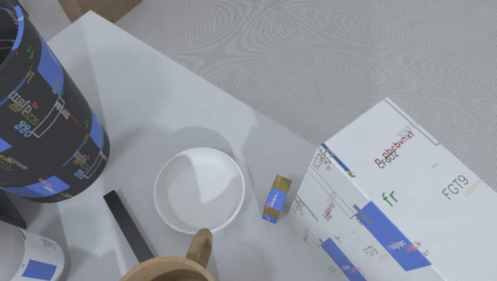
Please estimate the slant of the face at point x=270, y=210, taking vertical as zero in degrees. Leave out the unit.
0
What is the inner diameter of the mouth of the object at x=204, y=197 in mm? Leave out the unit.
96
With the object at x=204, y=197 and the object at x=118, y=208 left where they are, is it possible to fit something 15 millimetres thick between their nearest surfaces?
yep
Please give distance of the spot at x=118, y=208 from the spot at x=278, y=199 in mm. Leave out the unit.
180
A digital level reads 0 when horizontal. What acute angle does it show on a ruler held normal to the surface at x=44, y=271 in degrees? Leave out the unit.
0
